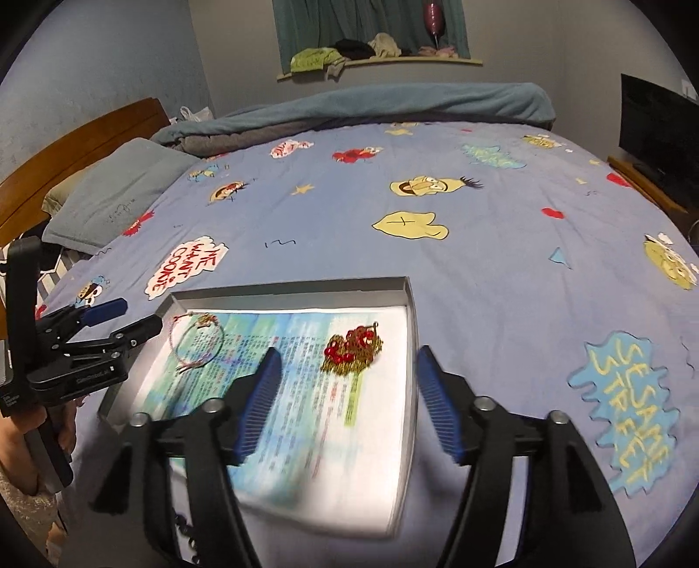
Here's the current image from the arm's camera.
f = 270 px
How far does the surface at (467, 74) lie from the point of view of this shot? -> 144.3 cm, roughly.
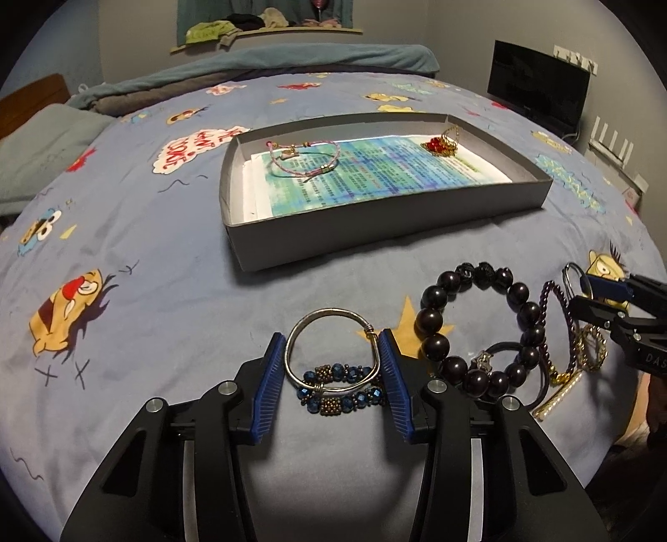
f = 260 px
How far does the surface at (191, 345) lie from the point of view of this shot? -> 11.5 cm, roughly.
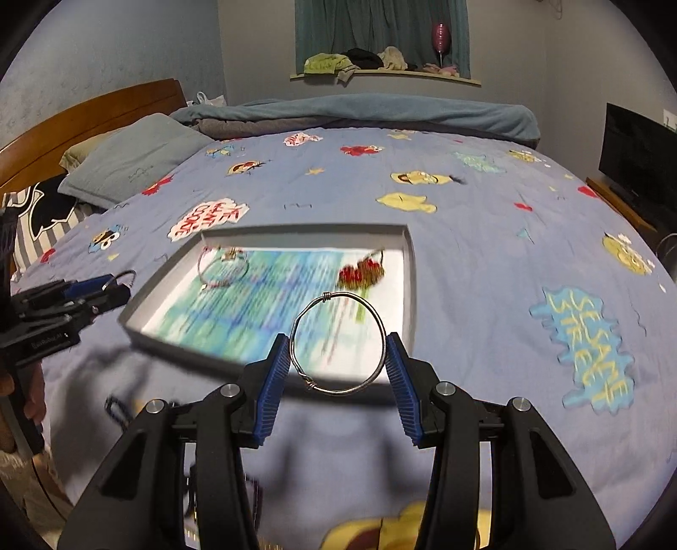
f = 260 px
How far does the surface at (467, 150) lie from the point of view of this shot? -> 66.9 cm, roughly.
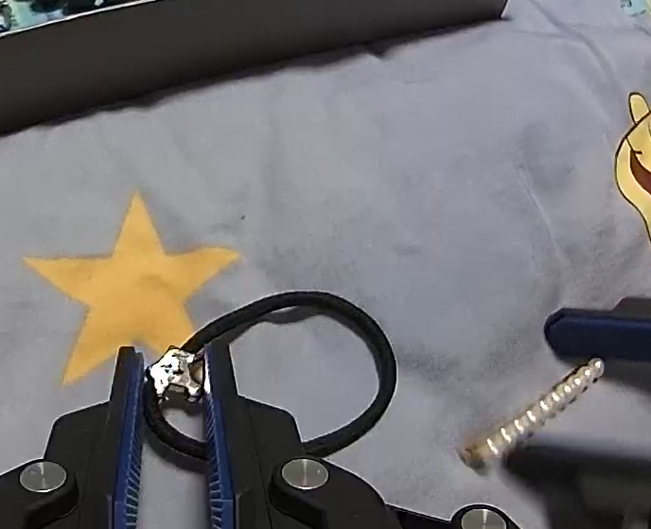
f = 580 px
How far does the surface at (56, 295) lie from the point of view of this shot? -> 12.6 cm, roughly.
